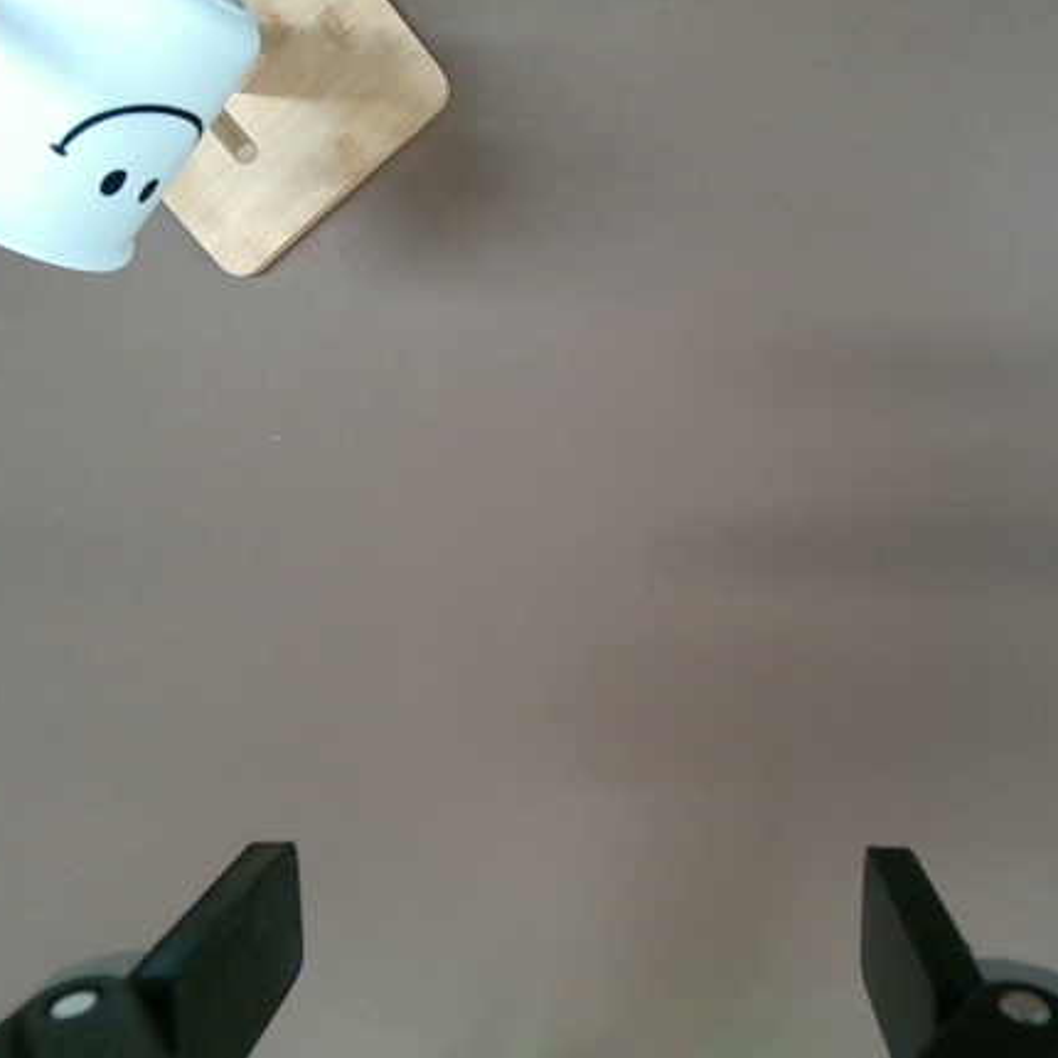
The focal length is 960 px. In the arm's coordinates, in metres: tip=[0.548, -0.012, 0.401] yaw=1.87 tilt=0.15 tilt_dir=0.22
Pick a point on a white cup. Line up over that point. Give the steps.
White cup: pixel (107, 45)
Where the gripper would land: (632, 479)
Offset right in the image: about -0.127 m
Offset up in the image: about 0.168 m
Image right, in the arm's axes = (cos(yaw), sin(yaw)) = (cos(1.87), sin(1.87)) = (-0.295, 0.956)
Image up, in the arm's axes = (-sin(yaw), cos(yaw)) = (-0.956, -0.295)
Move = offset right * image right + offset up * image up = -0.127 * (-0.295, 0.956) + 0.168 * (-0.956, -0.295) = (-0.123, -0.171) m
Target = tip + move = (0.548, -0.012) + (-0.123, -0.171) = (0.425, -0.183) m
Distance to move = sqrt((-0.123)^2 + (-0.171)^2) = 0.211 m
Lined up already (within 0.02 m)? 0.211 >= 0.02, so no
